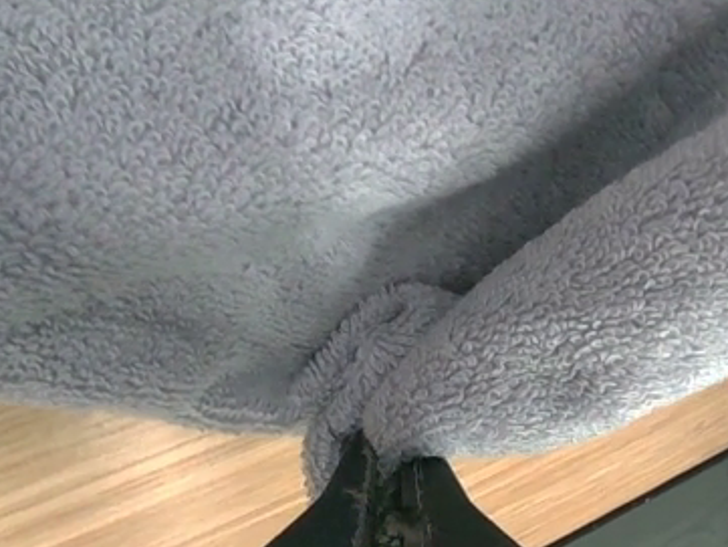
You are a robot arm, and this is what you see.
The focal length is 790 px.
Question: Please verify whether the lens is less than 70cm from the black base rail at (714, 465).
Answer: Yes.

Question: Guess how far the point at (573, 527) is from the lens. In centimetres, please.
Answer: Approx. 29.0cm.

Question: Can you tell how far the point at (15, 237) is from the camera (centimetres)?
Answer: Approx. 10.7cm.

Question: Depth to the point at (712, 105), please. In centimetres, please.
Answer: Approx. 15.2cm.

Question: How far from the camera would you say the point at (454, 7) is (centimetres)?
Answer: Approx. 12.8cm.

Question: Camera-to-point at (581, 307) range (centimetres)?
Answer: Approx. 12.8cm.

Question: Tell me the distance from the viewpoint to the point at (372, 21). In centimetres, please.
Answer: Approx. 12.3cm.

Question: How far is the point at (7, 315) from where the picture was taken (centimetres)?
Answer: Approx. 11.2cm.

